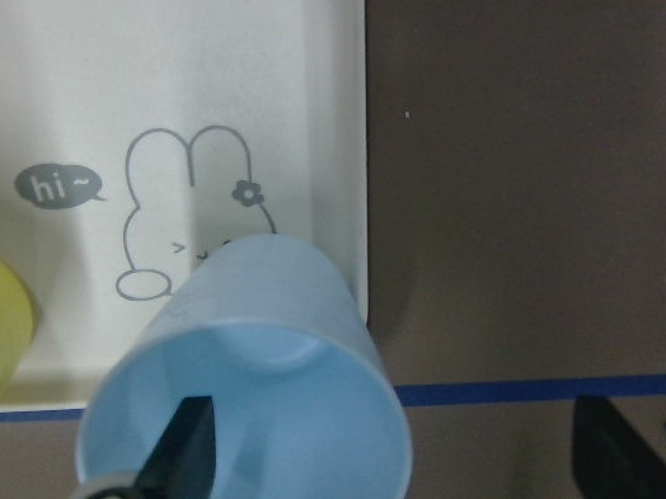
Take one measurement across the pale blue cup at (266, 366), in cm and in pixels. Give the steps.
True size ≈ 6.1 cm
Edge pixels: (115, 366), (383, 366)
Size in the image = 383 - 115 = 268 px
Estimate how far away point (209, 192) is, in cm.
20.4
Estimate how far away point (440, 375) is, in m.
0.233
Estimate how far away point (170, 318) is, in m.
0.143
